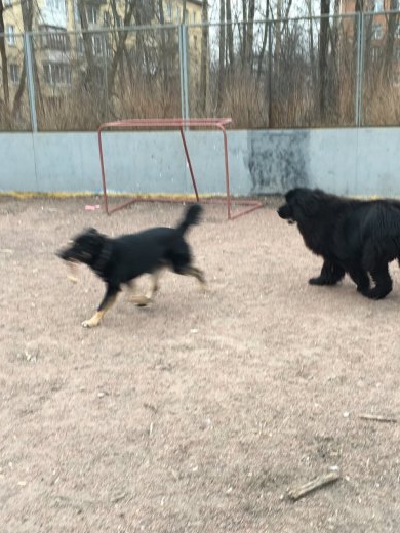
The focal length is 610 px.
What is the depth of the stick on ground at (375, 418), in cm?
363.7
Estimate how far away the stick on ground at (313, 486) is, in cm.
300.0
